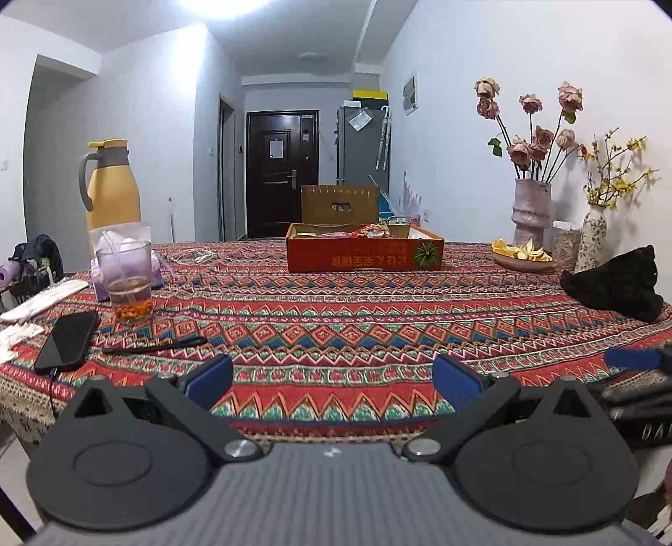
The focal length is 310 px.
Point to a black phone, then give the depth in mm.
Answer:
(67,342), 282 mm

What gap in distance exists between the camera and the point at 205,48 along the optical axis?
2408 millimetres

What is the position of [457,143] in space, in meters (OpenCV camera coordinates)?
(0.708, -0.783, 1.585)

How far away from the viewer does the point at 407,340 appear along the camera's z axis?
35.8 centimetres

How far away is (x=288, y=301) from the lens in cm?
47.1

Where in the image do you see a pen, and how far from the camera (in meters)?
[156, 345], 0.317 meters

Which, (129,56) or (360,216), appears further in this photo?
(129,56)

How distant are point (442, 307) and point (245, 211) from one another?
15.856ft

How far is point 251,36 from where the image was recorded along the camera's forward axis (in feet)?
8.90

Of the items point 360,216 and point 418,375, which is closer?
point 418,375

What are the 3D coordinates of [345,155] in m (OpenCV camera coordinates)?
(0.118, -1.318, 3.146)

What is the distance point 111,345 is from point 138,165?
3041 mm

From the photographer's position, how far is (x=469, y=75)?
1288mm

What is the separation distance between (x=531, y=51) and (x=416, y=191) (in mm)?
1602

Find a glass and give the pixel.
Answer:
(125, 275)

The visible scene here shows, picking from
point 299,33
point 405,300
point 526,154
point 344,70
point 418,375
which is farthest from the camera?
point 344,70

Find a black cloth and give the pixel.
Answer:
(618,284)

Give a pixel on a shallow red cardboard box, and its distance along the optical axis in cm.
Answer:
(364, 253), 61.9 cm

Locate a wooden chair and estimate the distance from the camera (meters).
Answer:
(340, 204), 1.513 meters

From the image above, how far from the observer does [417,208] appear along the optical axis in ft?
7.80

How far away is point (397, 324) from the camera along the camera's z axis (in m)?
0.40

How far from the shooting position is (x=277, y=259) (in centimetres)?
71.9

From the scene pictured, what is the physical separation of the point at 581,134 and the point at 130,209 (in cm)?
121.3
